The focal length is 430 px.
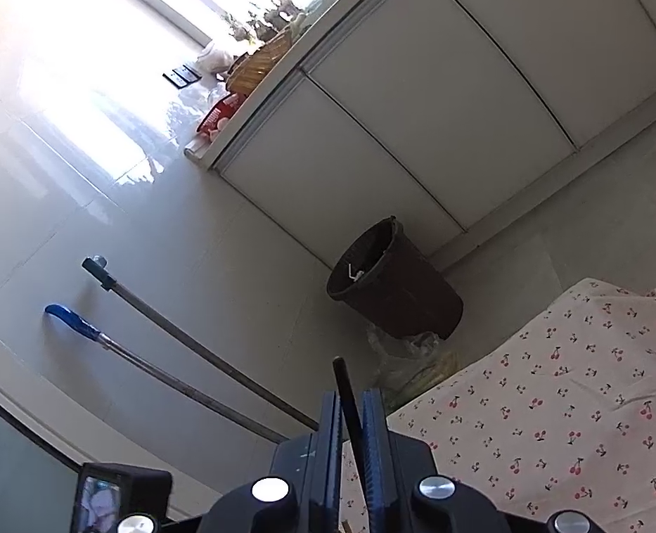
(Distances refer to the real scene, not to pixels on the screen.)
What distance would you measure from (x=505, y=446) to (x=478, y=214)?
2.819 feet

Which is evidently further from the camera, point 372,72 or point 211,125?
point 211,125

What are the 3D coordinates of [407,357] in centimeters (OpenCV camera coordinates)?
(19.8, 22.6, 105.4)

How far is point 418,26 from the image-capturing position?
90.9cm

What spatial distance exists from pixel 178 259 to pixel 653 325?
0.93 m

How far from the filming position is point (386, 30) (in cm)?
93.1

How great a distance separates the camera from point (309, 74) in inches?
40.71

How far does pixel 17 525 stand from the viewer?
1.205 feet

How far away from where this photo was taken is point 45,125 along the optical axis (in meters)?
0.88

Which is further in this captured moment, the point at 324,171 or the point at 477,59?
the point at 324,171

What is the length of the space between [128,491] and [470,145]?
3.552ft

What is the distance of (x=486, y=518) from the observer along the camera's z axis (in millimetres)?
63

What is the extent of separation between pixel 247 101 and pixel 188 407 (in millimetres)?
780

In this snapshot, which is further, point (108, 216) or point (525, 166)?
point (525, 166)

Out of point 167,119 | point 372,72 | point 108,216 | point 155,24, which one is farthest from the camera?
point 155,24

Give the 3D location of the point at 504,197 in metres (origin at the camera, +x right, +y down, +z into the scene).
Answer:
(0.488, -0.197, 1.131)

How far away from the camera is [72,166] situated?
0.89 m

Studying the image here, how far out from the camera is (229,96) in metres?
1.23

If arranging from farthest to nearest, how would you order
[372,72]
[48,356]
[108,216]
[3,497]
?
[372,72] → [108,216] → [48,356] → [3,497]

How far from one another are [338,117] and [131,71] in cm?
75.5

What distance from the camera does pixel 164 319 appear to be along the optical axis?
0.74 meters

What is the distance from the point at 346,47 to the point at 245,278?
2.082ft

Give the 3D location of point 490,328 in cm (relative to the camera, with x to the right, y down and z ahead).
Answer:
(39.3, 14.6, 99.2)
